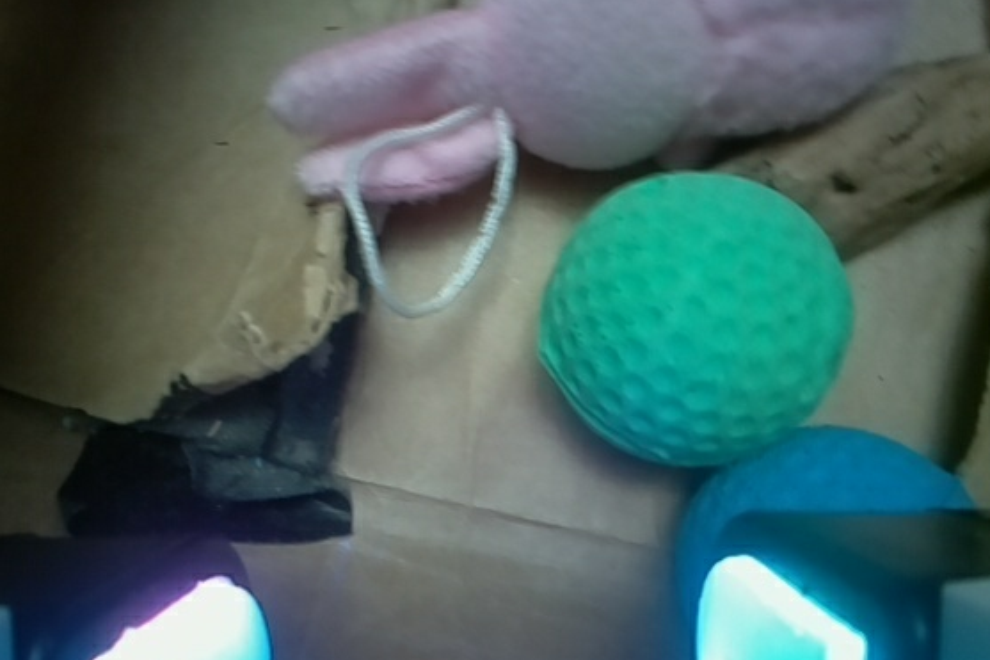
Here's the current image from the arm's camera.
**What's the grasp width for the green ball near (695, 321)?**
3.7 centimetres

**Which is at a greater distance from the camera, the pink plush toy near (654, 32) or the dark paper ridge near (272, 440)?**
The dark paper ridge

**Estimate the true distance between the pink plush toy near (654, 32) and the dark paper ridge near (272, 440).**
7.9 centimetres

